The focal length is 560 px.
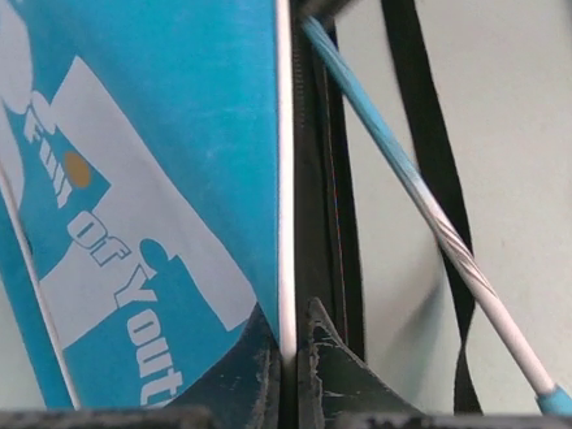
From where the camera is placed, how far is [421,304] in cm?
29.4

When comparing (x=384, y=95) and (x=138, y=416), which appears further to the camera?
(x=384, y=95)

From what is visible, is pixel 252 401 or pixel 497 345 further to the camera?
pixel 497 345

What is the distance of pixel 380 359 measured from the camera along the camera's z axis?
0.290 meters

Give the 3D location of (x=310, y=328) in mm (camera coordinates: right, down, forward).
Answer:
(5, 24, 117)

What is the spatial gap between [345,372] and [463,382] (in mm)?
220

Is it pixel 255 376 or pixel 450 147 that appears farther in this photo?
pixel 450 147

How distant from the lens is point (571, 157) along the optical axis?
0.306 metres

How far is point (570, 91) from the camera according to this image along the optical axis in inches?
12.34

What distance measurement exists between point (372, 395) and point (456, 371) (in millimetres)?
226

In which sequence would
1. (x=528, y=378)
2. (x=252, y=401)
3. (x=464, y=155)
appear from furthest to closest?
(x=464, y=155) → (x=528, y=378) → (x=252, y=401)

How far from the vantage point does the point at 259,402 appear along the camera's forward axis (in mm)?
80

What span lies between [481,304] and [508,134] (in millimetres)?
96

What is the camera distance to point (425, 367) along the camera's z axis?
288mm

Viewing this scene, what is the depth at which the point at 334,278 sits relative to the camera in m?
0.297

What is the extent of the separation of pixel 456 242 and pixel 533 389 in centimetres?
8.5

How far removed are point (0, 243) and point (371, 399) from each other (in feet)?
0.924

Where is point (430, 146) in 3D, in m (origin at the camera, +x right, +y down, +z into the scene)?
(0.080, -0.038, 0.310)

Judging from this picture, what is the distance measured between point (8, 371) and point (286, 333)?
243 mm

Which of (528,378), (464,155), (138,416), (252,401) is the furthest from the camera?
(464,155)

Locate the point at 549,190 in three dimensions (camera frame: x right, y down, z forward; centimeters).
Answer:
(14.5, -1.3, 30.3)

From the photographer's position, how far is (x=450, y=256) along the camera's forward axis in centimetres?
29.8

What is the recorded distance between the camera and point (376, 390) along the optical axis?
84 millimetres
